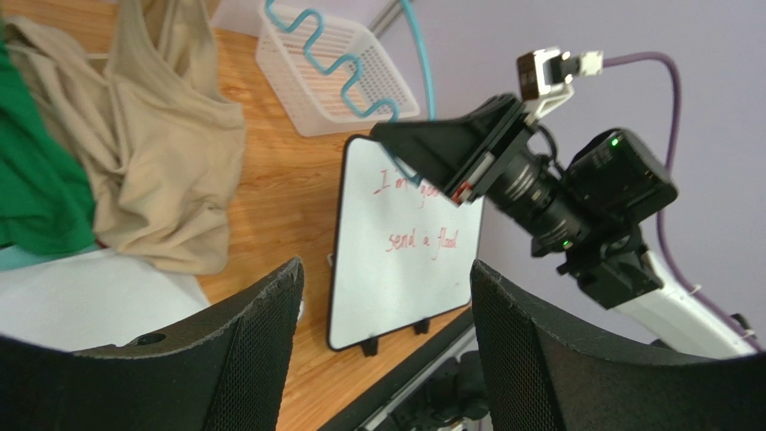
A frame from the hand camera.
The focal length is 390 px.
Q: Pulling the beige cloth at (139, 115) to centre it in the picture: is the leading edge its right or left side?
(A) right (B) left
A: (A)
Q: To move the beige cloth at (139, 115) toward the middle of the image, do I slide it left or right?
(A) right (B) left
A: (A)
